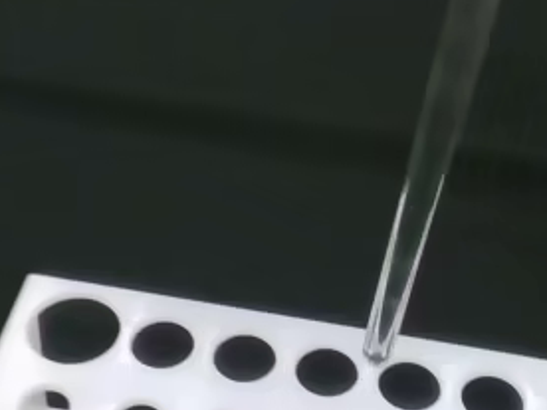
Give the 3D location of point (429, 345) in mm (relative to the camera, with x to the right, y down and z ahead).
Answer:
(55, 50, 426)

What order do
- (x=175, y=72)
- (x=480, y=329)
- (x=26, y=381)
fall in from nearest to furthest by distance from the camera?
(x=26, y=381) → (x=480, y=329) → (x=175, y=72)

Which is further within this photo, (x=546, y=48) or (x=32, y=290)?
(x=546, y=48)

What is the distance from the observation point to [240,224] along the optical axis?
585mm

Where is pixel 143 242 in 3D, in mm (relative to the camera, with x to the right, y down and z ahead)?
(-61, 18, 573)

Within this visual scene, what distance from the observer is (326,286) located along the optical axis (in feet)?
1.84

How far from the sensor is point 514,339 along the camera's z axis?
54.4 cm

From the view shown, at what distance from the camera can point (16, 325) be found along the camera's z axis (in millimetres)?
422

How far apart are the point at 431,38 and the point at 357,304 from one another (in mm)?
210

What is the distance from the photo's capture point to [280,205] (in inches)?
23.45

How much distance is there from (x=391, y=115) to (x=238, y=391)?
27.6 cm

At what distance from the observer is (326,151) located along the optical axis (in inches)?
24.62

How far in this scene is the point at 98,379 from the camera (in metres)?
0.41

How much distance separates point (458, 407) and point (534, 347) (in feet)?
0.48

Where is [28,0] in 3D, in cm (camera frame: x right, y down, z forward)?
(-14.0, -11.8, 70.0)

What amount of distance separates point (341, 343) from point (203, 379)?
5.0 centimetres

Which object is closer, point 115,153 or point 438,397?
point 438,397

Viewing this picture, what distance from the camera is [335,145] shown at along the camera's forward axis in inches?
24.73

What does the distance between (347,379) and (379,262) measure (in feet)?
0.50

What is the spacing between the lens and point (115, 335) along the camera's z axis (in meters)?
0.43

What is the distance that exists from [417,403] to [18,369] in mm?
134

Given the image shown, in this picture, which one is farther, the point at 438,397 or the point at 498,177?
the point at 498,177

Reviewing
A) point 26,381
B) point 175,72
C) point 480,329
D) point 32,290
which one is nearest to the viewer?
point 26,381
